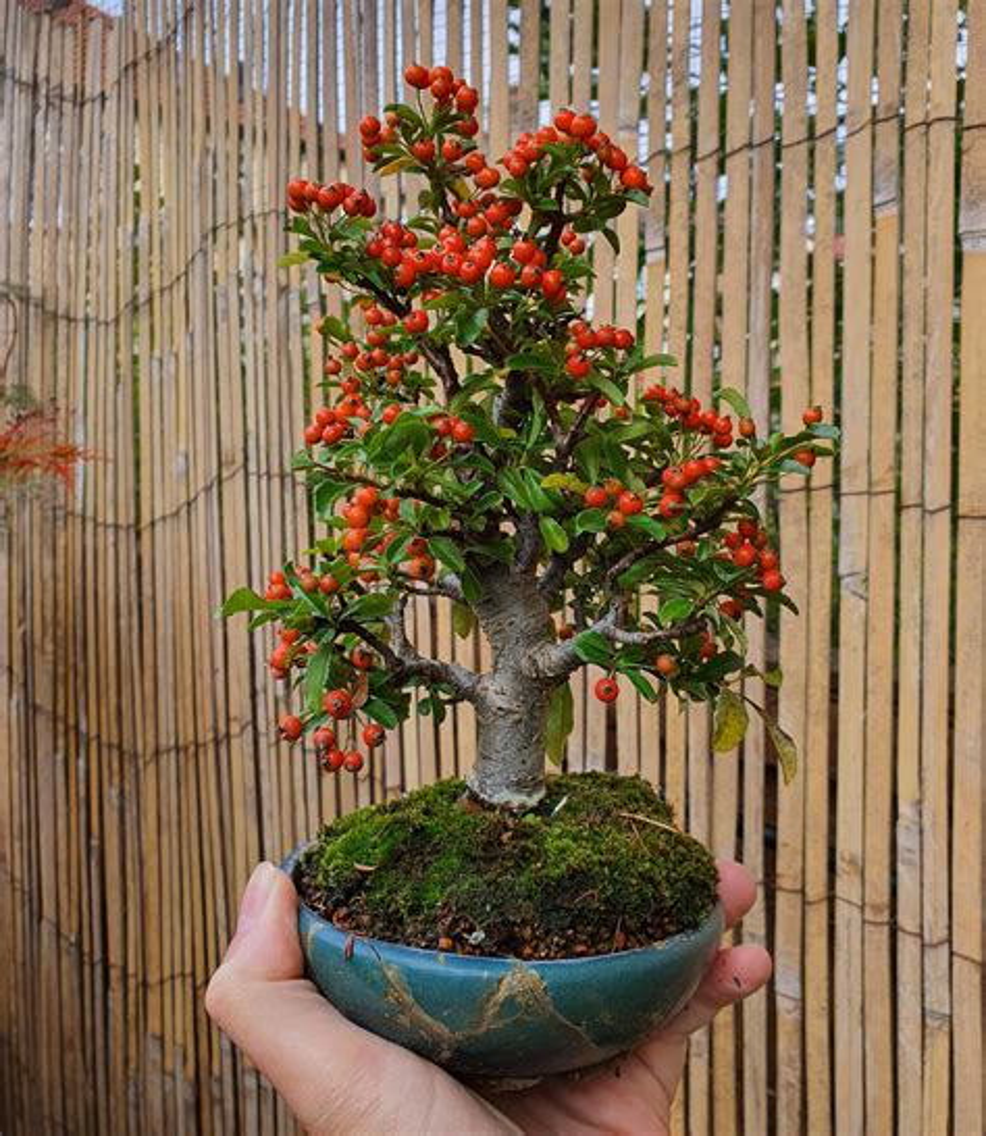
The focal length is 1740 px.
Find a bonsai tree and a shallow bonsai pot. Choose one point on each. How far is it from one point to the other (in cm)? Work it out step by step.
Bonsai tree: pixel (506, 458), depth ≈ 51.9 cm
Shallow bonsai pot: pixel (504, 995), depth ≈ 47.2 cm
Gap across the image ≈ 14.9 cm
Depth gap = 51.9 − 47.2 = 4.7 cm
Distance = √(gap across the image² + depth gap²) = √(14.9² + 4.7²) = 15.6 cm
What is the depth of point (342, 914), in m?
0.50
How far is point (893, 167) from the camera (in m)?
0.66
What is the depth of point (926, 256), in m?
0.65
